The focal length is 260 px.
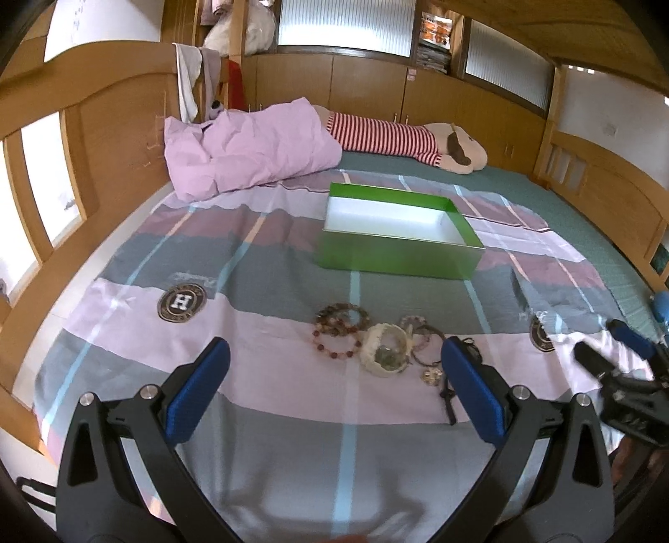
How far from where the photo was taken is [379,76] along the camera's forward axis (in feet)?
3.370

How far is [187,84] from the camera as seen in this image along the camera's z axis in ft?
1.781

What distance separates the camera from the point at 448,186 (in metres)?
0.788

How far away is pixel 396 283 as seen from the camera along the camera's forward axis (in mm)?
404

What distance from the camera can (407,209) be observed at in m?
0.552

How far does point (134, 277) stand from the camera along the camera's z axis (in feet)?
1.153

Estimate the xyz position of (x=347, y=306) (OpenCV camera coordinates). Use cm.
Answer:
(1.8, 5.8, 35.7)

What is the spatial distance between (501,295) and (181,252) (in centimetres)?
59.0

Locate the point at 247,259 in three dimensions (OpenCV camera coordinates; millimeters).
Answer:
(-146, -10, 416)

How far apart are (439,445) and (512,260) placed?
46.1 cm

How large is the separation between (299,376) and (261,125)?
699 mm

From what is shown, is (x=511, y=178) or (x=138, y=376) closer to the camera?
(x=138, y=376)

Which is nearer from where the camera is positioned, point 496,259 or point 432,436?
point 432,436

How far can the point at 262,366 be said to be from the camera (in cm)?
27.2

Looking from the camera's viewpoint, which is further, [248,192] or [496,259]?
[248,192]

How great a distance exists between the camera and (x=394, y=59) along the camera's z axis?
1.016m

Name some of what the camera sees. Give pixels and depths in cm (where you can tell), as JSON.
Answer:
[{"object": "pale chunky ring-shaped bracelet", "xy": [386, 348]}, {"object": "bed", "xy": [292, 258], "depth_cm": 42.9}, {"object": "pendant", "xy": [432, 377], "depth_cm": 27.4}, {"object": "striped bedsheet", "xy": [251, 384], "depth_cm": 25.2}]

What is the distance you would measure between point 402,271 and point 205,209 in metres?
0.456
